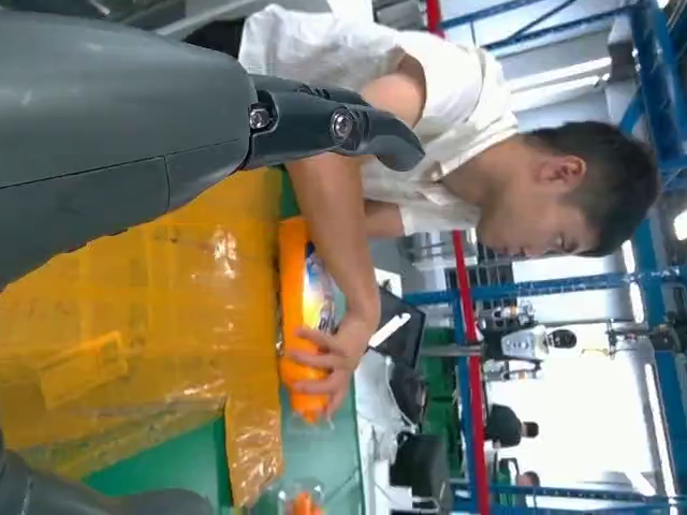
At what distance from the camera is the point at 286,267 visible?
22.79 inches

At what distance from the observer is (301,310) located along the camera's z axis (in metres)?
0.564

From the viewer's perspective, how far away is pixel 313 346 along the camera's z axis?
1.844 ft

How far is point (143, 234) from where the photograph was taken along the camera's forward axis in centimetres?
38.2

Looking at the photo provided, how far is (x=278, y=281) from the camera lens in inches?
23.94

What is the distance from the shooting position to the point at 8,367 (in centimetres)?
26.3
